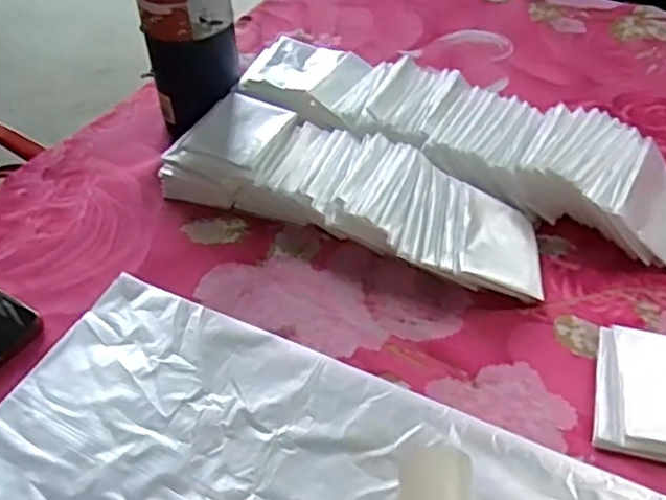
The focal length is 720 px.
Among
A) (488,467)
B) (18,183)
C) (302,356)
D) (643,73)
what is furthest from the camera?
(643,73)

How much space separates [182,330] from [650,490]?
0.984 ft

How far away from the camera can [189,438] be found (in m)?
0.429

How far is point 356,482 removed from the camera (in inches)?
15.99

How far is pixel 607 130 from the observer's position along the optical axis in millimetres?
552

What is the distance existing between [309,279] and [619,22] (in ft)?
1.566

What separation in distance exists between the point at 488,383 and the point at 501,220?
12.7cm

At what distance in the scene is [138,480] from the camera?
0.413 meters

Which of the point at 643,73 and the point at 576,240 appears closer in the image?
the point at 576,240

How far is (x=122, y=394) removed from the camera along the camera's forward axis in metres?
0.455

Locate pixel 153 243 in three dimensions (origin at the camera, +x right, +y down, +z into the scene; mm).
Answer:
(-138, -5, 555)

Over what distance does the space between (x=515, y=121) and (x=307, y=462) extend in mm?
311

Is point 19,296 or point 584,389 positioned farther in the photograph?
point 19,296

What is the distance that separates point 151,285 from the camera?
0.520 m

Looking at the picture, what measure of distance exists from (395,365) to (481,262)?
0.311 feet

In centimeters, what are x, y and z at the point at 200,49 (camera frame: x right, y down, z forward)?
(-11.2, -16.8, 60.8)

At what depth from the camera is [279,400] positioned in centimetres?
44.6

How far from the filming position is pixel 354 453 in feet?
1.376

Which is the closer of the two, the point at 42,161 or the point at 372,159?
the point at 372,159

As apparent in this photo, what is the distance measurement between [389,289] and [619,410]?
167 mm

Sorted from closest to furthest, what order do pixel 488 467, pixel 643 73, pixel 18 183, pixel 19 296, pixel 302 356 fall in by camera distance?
pixel 488 467
pixel 302 356
pixel 19 296
pixel 18 183
pixel 643 73

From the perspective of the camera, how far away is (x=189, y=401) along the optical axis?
1.473 ft

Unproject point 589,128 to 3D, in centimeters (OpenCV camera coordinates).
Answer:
(19.7, -9.3, 55.6)
